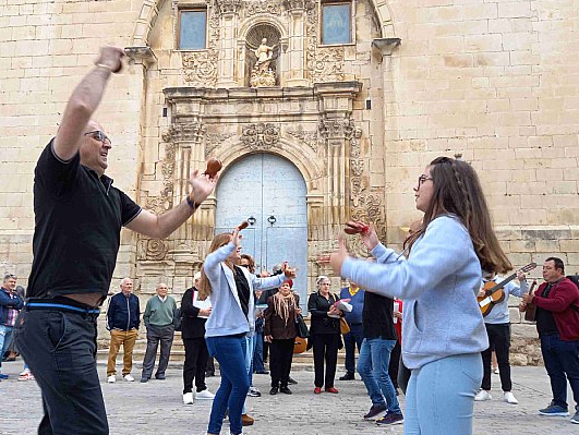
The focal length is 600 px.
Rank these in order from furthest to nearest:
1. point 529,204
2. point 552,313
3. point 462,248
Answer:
point 529,204
point 552,313
point 462,248

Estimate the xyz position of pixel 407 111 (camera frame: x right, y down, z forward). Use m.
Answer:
(2.75, -2.47, 14.17)

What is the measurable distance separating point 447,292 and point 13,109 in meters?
15.0

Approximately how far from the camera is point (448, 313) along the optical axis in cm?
249

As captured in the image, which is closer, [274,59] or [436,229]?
[436,229]

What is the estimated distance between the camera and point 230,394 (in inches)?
196

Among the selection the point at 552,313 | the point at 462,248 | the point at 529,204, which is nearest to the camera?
the point at 462,248

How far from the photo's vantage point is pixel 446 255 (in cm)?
239

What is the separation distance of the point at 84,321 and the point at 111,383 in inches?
305

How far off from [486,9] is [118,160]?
9466mm

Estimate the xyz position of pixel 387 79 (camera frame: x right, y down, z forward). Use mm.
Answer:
(2331, -3295, 14435)

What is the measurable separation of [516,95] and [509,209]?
2657 millimetres

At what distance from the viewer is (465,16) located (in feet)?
47.1

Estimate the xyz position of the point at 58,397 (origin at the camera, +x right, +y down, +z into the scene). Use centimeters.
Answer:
(-95, 74, 245)

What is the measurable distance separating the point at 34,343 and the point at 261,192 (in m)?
12.4

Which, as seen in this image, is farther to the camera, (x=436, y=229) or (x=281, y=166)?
(x=281, y=166)

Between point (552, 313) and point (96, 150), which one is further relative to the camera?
point (552, 313)

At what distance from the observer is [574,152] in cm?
1345

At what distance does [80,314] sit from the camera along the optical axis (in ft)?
8.65

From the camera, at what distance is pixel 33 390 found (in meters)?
8.59

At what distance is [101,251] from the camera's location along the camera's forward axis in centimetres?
270

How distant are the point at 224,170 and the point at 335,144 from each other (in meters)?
2.86

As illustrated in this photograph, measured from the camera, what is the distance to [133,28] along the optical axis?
597 inches
